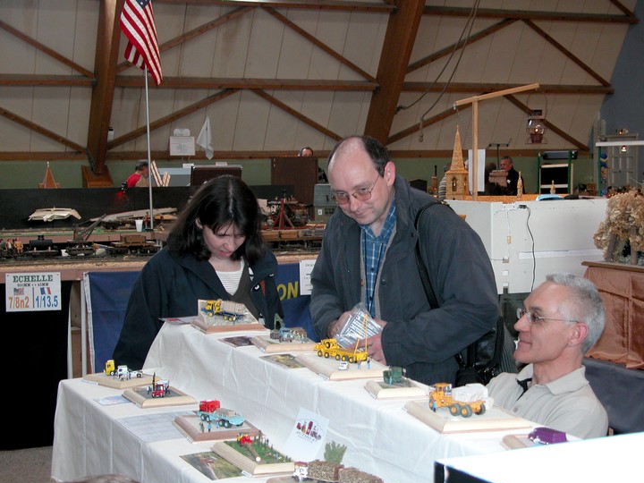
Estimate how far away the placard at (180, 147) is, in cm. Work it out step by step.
Edges: (169, 146), (195, 146)
Real size ≈ 33.9 cm
Size in the image = 195 - 169 = 26 px
Focal length ≈ 1280 px
Distance = focal length · real size / size in the image = 1280 · 33.9 / 26 = 1668.9 cm
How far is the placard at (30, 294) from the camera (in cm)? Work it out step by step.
Edges: (5, 292), (61, 292)
Real size ≈ 30.5 cm
Size in the image = 61 - 5 = 56 px
Distance = focal length · real size / size in the image = 1280 · 30.5 / 56 = 697.1 cm
